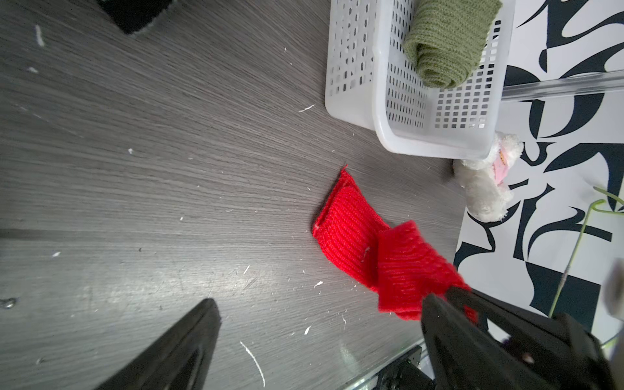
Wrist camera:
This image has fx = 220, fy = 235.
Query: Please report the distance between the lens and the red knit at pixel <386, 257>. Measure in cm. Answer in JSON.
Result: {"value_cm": 26.5}
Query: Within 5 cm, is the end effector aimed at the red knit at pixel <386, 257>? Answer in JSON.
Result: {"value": false}
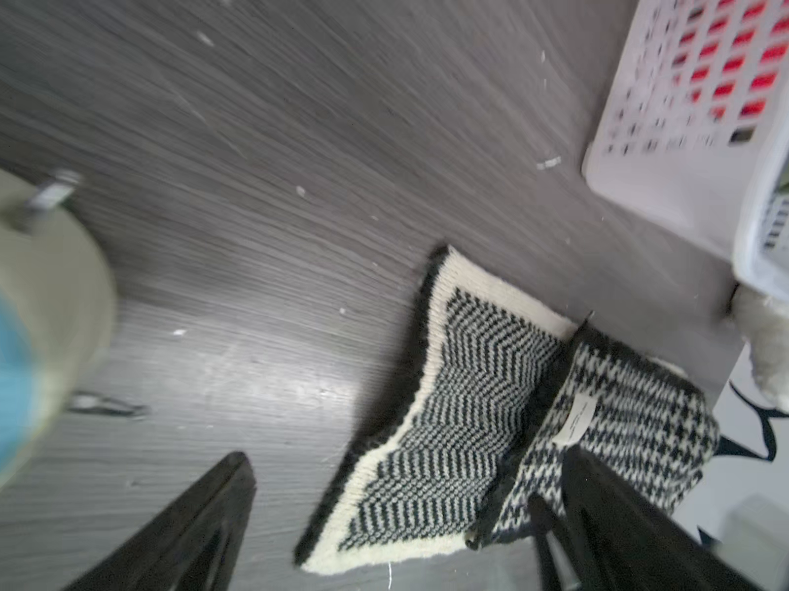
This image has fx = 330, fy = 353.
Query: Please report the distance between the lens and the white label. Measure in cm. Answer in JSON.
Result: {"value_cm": 28.3}
